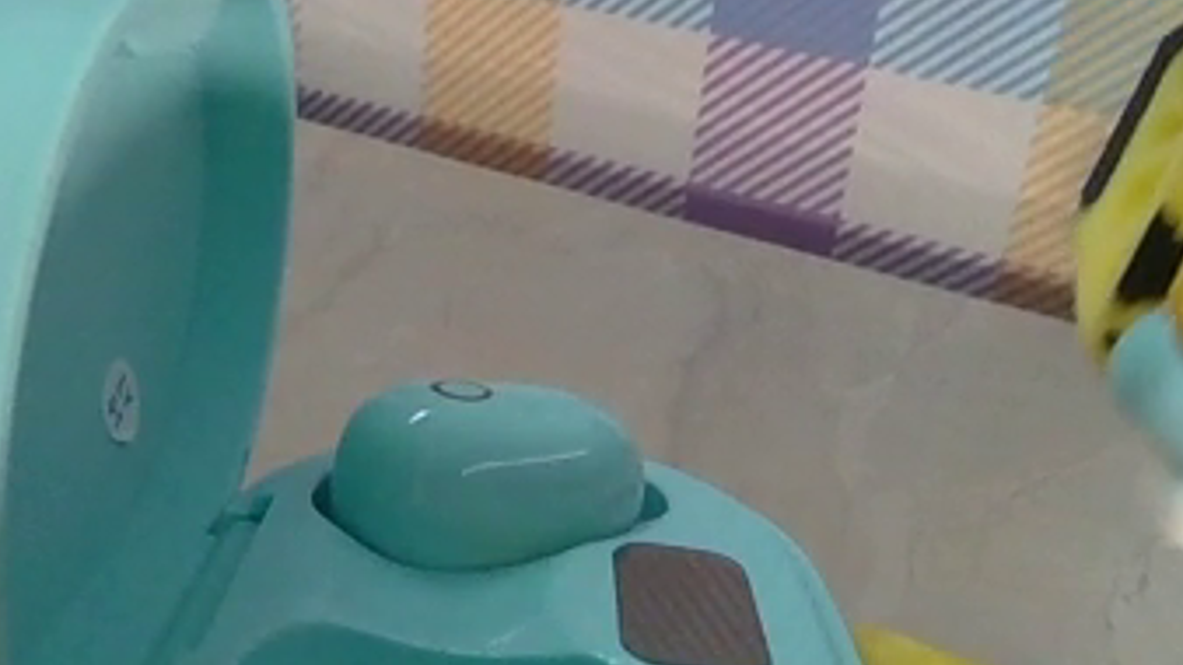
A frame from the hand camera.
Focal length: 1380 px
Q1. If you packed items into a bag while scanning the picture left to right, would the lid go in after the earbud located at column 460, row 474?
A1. no

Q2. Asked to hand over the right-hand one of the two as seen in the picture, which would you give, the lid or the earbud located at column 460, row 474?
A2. the earbud

